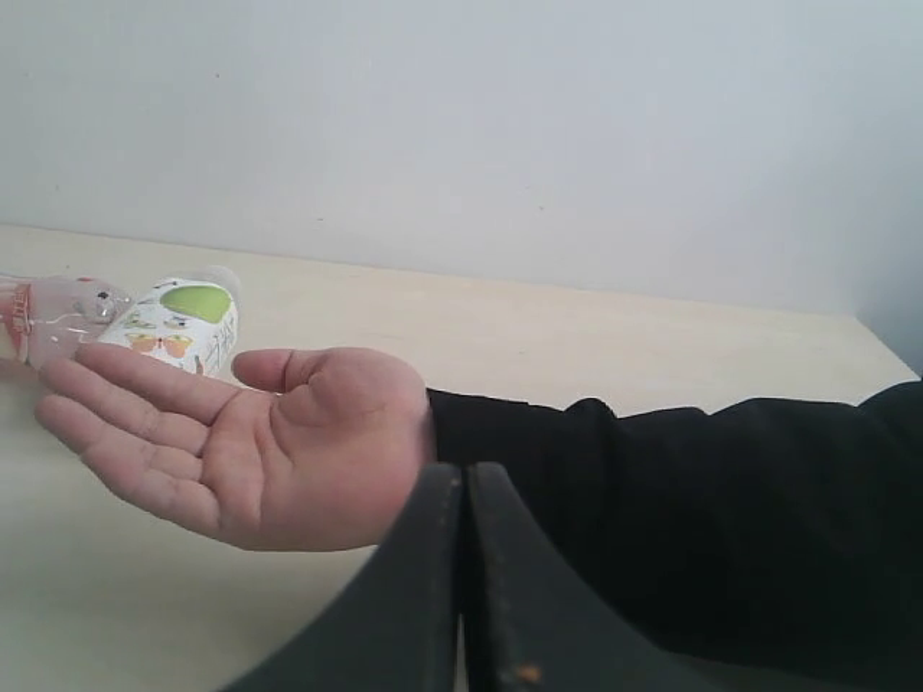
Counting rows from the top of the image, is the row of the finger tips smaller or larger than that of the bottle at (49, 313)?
Larger.
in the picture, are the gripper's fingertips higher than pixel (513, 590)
Yes.
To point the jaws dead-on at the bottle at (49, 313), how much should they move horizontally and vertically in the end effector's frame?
Left: 26.1cm / down: 8.4cm.
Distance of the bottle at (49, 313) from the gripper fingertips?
About 43.3cm.
